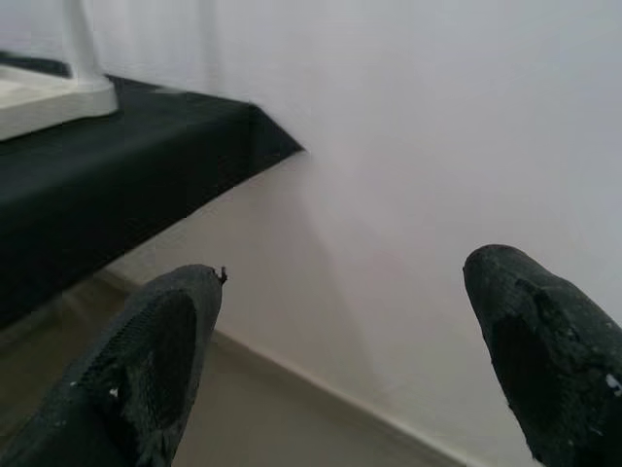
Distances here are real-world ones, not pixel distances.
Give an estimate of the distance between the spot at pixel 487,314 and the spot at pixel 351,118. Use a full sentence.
The 3D distance between the spot at pixel 487,314 and the spot at pixel 351,118 comes to 0.475 meters.
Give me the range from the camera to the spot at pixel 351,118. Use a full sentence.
The z-distance from the camera to the spot at pixel 351,118 is 0.531 meters.
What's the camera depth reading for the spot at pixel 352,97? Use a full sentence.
The range from the camera to the spot at pixel 352,97 is 0.517 meters.
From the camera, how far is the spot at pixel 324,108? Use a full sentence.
Relative to the camera, the spot at pixel 324,108 sits at a depth of 0.542 meters.
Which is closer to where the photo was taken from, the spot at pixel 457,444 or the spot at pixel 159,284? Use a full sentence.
Of the spot at pixel 457,444 and the spot at pixel 159,284, nearest the camera position is the spot at pixel 159,284.
